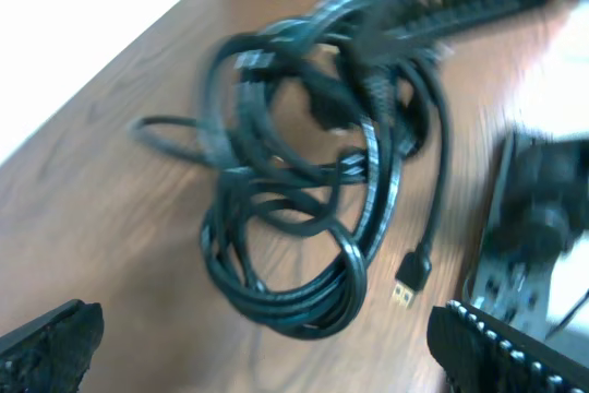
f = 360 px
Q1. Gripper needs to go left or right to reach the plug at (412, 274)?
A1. Right, I think.

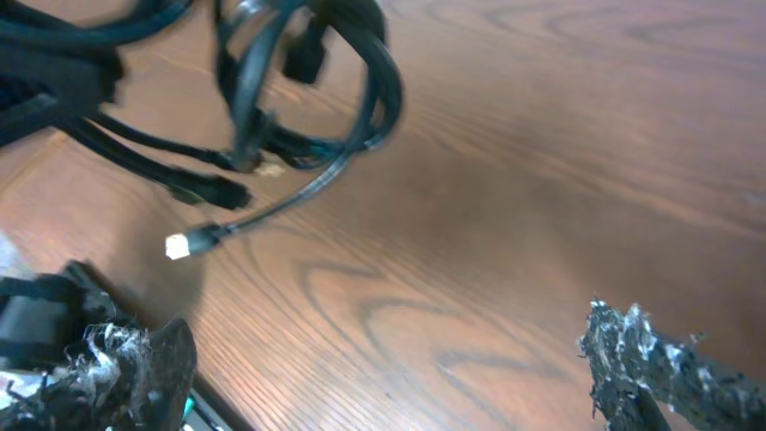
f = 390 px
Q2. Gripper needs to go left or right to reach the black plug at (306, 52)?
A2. Left, I think.

